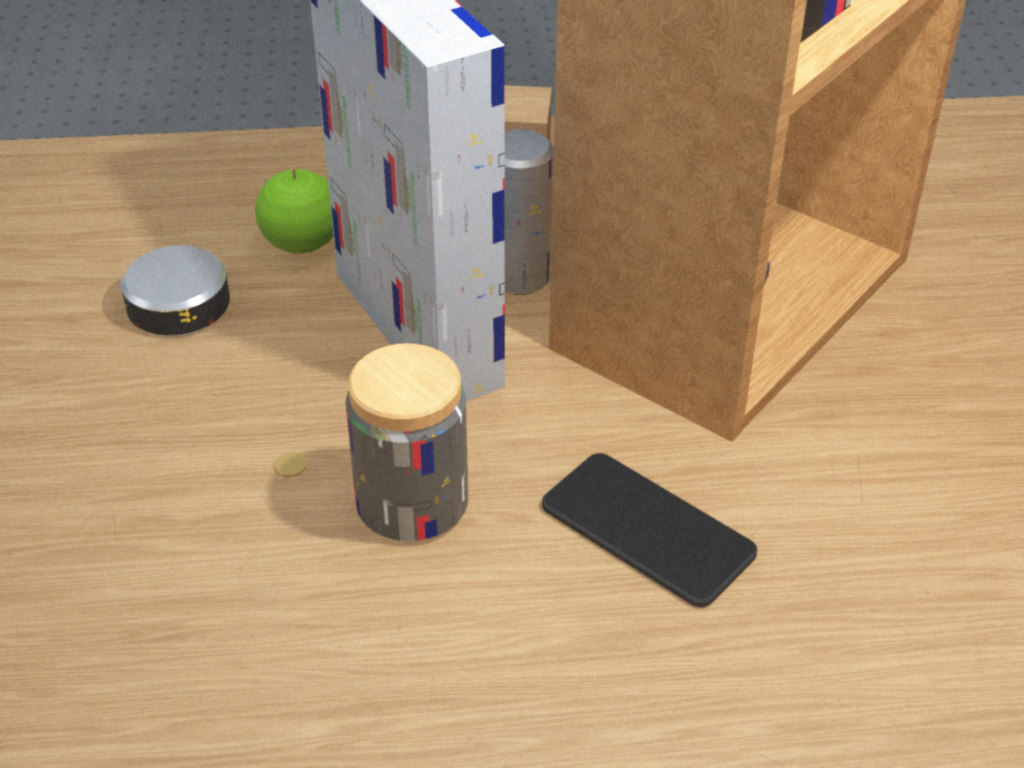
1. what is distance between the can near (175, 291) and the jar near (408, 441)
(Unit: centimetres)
32.2
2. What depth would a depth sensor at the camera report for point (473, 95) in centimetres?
96.7
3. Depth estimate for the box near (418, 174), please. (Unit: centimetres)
101.0
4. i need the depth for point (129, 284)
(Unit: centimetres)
119.5
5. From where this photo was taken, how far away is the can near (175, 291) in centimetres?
118.8
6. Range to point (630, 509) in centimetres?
105.0
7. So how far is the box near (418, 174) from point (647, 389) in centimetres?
25.9
